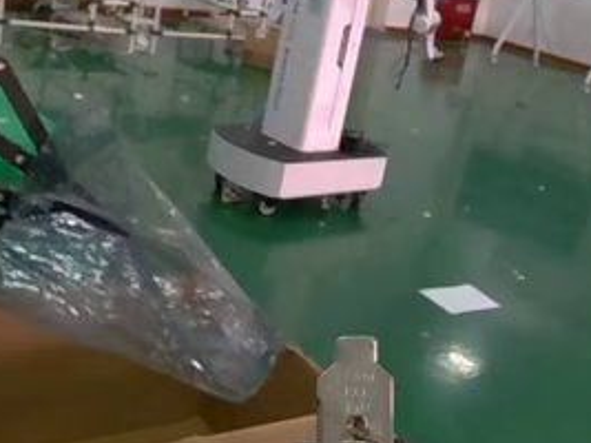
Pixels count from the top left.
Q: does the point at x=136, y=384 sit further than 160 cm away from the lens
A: No.
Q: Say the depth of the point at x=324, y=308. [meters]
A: Approximately 2.882 m.
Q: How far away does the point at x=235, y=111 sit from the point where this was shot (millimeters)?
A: Approximately 4825 mm.
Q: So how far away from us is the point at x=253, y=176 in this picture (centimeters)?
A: Approximately 350.8 cm.
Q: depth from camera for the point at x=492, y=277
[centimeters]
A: Approximately 333.1 cm.
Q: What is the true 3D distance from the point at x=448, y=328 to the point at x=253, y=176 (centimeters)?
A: Approximately 106.7 cm.
